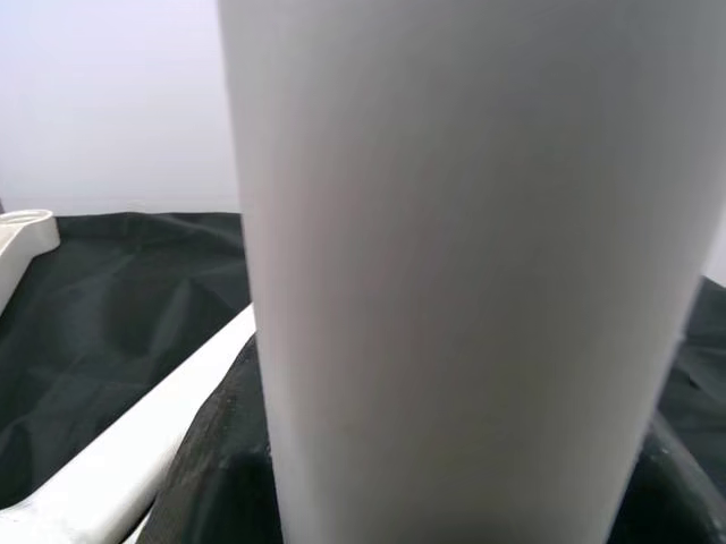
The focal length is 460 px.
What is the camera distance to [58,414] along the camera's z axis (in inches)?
10.06

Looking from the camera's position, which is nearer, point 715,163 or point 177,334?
point 715,163

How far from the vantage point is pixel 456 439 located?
0.181ft

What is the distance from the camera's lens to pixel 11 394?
10.65 inches

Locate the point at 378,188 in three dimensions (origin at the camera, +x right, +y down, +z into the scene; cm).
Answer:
(0.1, -0.8, 4.5)

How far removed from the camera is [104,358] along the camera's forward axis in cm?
30.9

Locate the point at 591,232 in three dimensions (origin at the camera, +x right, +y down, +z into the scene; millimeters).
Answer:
(23, -3, 46)

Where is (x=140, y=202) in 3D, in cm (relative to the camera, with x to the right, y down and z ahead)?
(-25.8, -7.4, 52.9)

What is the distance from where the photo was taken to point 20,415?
0.26m

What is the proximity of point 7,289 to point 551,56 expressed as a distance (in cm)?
47.3

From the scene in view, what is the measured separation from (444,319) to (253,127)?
0.03 meters

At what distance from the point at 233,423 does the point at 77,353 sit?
311 millimetres

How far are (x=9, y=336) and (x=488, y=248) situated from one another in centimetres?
39.8

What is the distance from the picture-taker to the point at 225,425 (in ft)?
0.21

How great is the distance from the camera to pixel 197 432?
64mm

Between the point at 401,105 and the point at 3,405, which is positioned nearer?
the point at 401,105

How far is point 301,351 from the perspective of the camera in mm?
56

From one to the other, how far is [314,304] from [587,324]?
0.03 m

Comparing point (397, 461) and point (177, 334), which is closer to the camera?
point (397, 461)

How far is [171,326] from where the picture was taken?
0.35m

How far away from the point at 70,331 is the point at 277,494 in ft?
1.13
